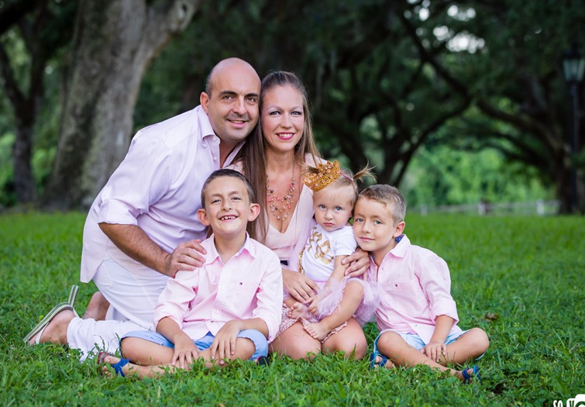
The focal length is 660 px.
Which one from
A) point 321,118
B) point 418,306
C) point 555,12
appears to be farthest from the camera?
point 321,118

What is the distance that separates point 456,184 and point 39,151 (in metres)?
24.2

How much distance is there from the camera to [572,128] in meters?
15.7

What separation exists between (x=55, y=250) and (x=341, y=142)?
17.7m

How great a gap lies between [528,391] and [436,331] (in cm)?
58

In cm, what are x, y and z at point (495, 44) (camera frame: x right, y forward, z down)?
(563, 1850, -441)

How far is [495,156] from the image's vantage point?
3982 cm

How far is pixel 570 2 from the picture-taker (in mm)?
14156

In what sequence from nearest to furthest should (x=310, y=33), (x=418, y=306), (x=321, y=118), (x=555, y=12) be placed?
(x=418, y=306)
(x=555, y=12)
(x=310, y=33)
(x=321, y=118)

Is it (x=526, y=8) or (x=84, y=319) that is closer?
(x=84, y=319)

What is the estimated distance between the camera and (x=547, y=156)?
90.2 feet

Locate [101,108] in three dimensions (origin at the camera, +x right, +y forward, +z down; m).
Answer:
(-3.60, 12.36, -1.78)

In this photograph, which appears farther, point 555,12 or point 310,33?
point 310,33

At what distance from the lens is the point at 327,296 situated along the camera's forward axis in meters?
3.85

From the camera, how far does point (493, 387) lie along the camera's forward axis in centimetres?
341

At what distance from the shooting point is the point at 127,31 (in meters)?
12.3

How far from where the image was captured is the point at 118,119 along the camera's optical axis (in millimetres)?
12594

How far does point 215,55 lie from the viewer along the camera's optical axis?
62.3 ft

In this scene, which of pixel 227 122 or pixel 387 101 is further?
pixel 387 101

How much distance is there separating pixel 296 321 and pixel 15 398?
5.25 feet

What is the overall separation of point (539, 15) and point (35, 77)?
13.7 m

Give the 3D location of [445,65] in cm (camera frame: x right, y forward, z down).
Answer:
(574, 2490, -516)

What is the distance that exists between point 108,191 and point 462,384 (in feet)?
7.57
